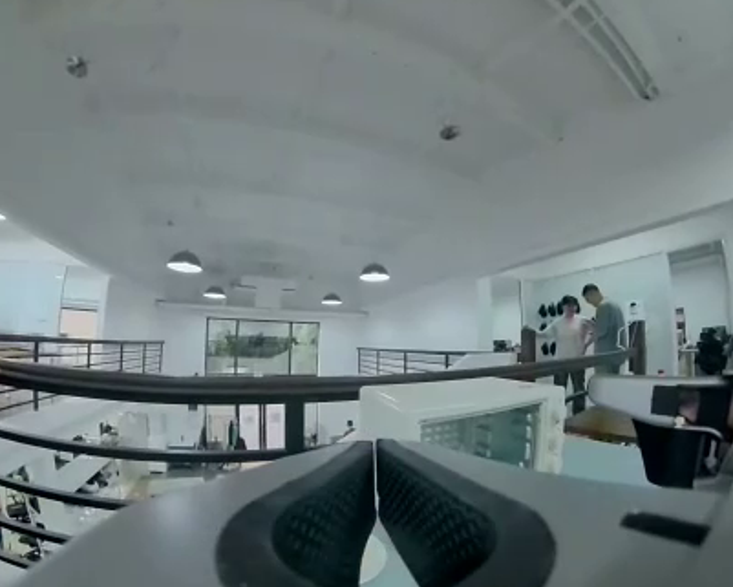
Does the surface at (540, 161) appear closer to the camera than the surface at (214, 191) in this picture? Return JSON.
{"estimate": true}

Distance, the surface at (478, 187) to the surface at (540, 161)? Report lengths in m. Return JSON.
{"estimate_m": 1.05}

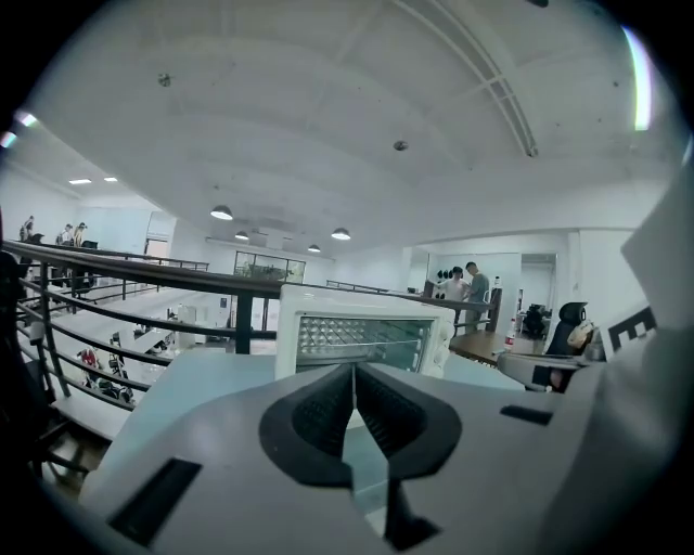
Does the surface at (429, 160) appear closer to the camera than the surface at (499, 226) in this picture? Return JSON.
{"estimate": false}

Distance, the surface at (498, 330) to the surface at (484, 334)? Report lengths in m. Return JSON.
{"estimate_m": 3.04}

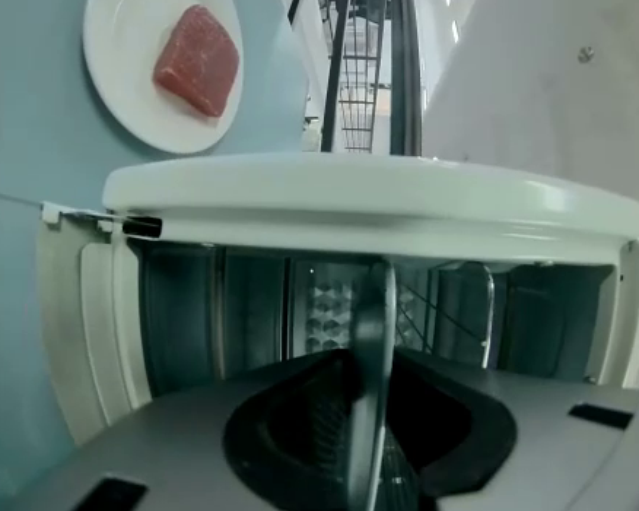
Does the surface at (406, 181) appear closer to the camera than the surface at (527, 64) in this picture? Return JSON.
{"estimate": true}

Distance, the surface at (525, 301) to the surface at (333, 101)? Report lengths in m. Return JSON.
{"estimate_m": 0.61}

